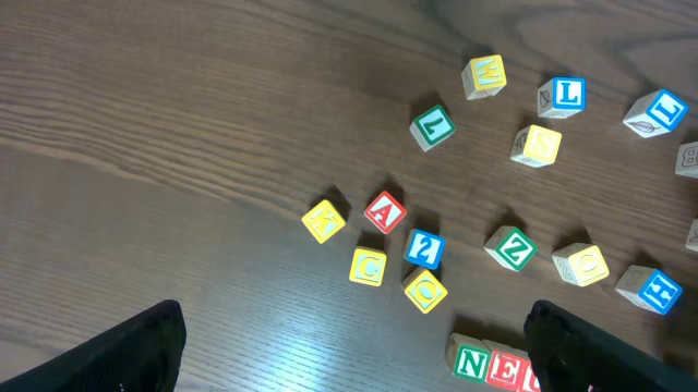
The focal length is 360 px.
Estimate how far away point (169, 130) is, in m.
0.37
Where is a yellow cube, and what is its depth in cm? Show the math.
Pixel: (323, 221)
Endpoints: (310, 231), (336, 211)
Apparent span = √((336 − 310)² + (231 − 211)²) = 33 px
Actual span ≈ 3.1 cm
Depth = focal length × actual span ÷ apparent span = 360 × 3.1 ÷ 33 = 33.8 cm
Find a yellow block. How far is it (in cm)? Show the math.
Pixel: (425, 292)
Endpoints: (409, 275), (437, 303)
Apparent span = √((437 − 409)² + (303 − 275)²) = 40 px
Actual span ≈ 3.5 cm
Depth = focal length × actual span ÷ apparent span = 360 × 3.5 ÷ 40 = 31.5 cm
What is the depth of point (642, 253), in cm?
34.8
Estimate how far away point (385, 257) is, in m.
0.32
